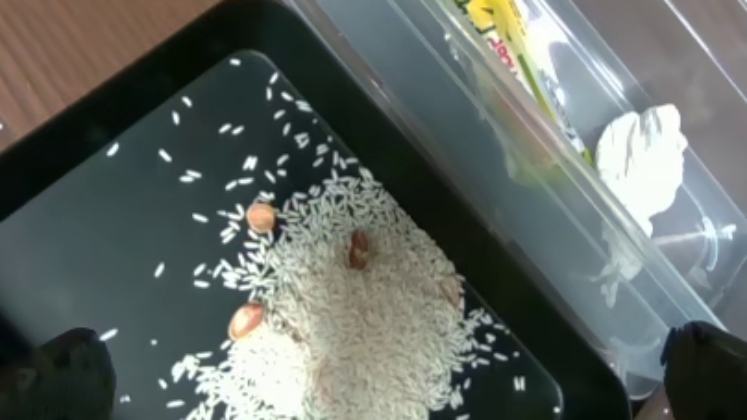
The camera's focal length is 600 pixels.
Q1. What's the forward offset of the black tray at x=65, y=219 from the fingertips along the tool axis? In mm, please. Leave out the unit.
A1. 151

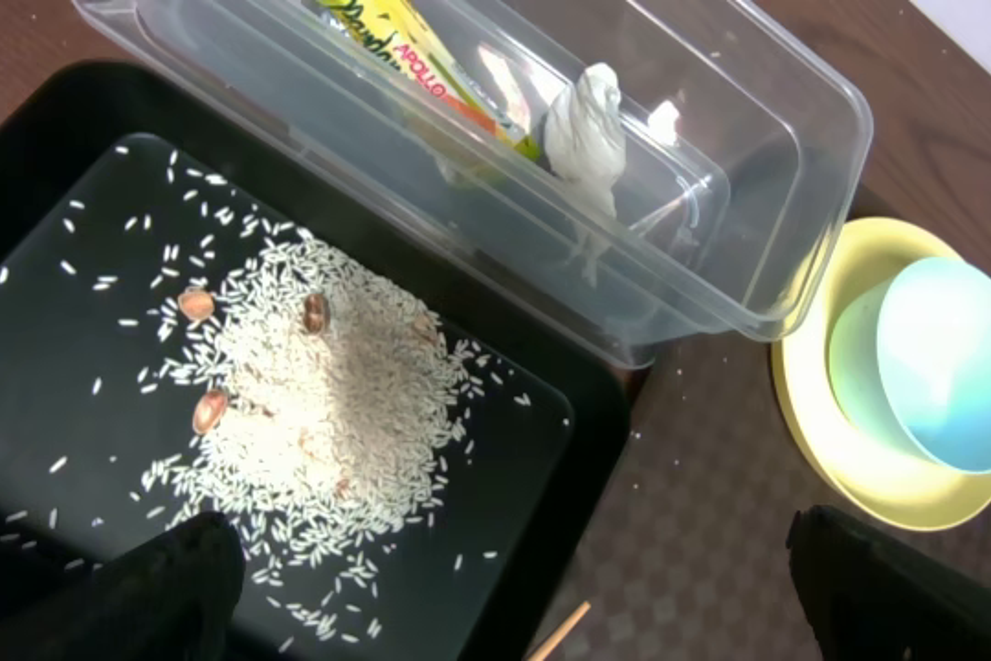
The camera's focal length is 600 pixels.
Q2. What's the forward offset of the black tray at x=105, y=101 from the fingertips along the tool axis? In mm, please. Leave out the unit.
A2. 201

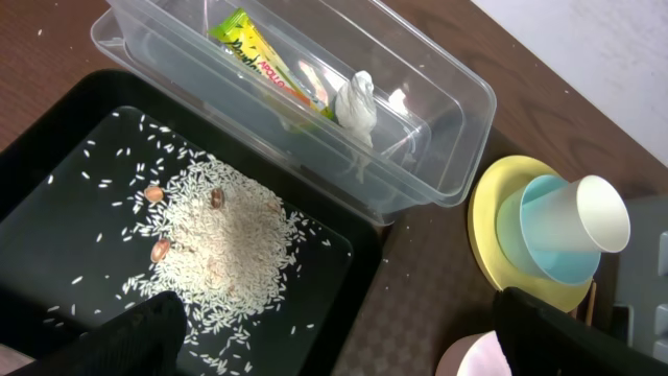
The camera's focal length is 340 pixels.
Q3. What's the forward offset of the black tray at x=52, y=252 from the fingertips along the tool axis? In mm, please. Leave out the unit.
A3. 128

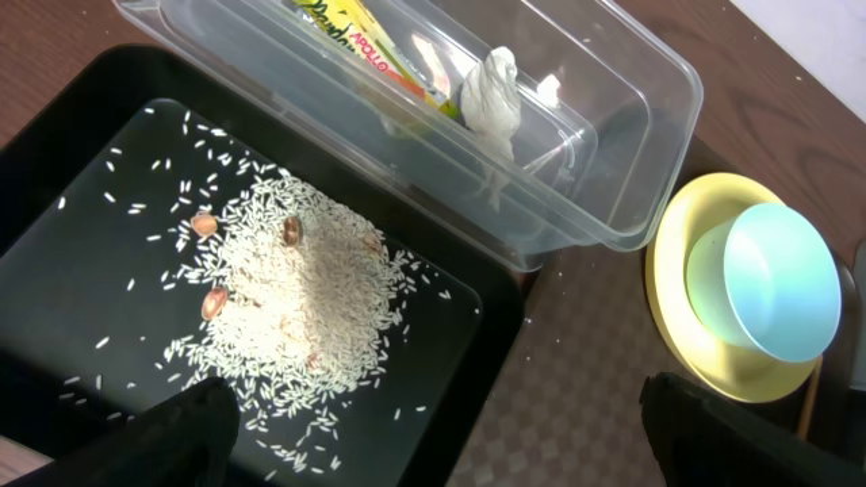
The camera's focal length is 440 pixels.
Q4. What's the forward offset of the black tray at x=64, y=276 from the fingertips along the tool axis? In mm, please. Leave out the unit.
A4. 135

